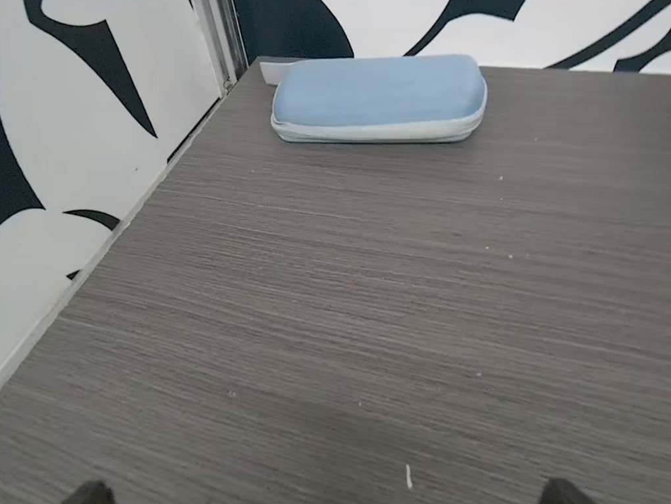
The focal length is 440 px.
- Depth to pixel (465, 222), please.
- 31.0 centimeters
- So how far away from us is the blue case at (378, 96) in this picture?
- 35.6 centimeters
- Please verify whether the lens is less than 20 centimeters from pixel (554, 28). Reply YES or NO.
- NO
